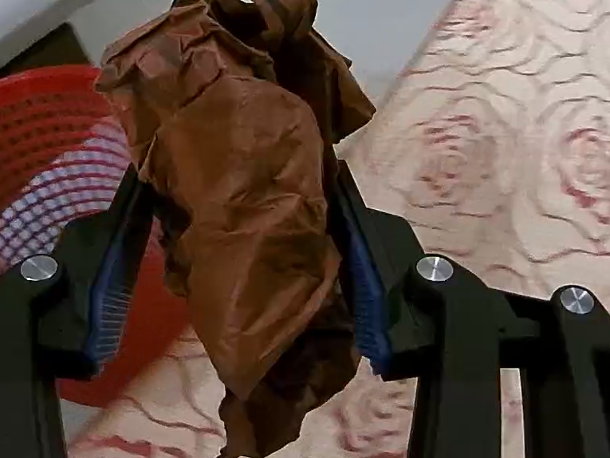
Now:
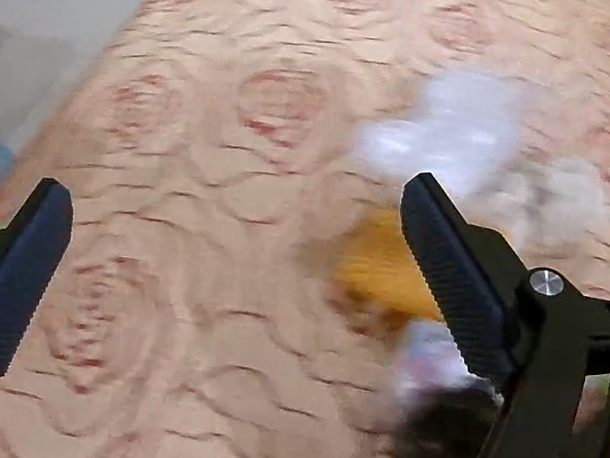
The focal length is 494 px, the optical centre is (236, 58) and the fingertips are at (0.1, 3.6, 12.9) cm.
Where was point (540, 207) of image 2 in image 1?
out of view
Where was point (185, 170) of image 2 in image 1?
[506, 239]
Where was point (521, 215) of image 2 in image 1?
out of view
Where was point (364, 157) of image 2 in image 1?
out of view
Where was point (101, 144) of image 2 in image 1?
[415, 195]
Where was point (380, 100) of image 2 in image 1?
out of view
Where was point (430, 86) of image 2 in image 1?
out of view
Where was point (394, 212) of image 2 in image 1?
out of view
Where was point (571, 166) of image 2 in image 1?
out of view
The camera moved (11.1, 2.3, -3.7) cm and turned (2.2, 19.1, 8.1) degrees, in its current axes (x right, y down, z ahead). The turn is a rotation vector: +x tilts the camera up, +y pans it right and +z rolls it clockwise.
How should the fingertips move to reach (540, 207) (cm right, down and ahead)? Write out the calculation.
Match in image 1: out of view, so can't triangulate
Depth by eye ≈ 22.2 cm
Right of the camera ≈ 16.5 cm
Down from the camera ≈ 8.1 cm
From the fingertips = (right, down, depth) − fingertips = (16.5, 8.1, 22.2) − (0.1, 3.6, 12.9) = (16.4, 4.5, 9.3) cm
Between the fingers? no
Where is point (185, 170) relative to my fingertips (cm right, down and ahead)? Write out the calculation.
Match in image 1: (506, 239)
Lens distortion: too large to triangulate
Depth by eye ≈ 30.0 cm
Right of the camera = (x − centre x) × depth / focal length = (185 − 236) × 30.0 / 494 = -3.1 cm
Down from the camera = (y − centre y) × depth / focal length = (170 − 58) × 30.0 / 494 = 6.8 cm
From the fingertips = (right, down, depth) − fingertips = (-3.1, 6.8, 30.0) − (0.1, 3.6, 12.9) = (-3.2, 3.2, 17.1) cm
Between the fingers? no
